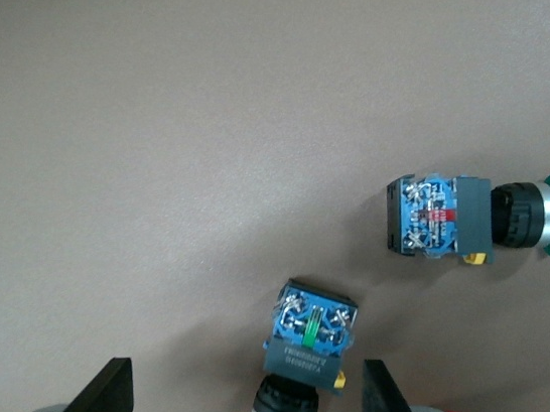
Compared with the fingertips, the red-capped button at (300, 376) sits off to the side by 2.2 centimeters right.
